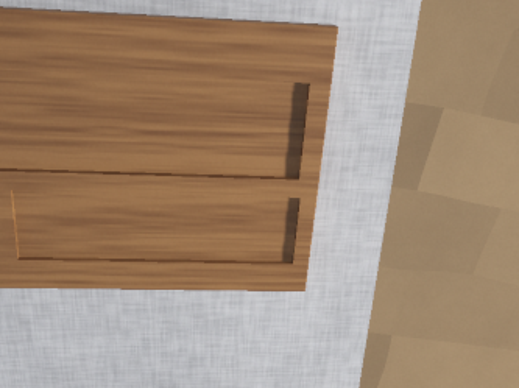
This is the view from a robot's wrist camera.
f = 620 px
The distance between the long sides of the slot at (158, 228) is 0.04 metres.
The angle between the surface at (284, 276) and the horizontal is 0°.
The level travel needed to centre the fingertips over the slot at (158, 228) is 0.08 metres.
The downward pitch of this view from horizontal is 66°.
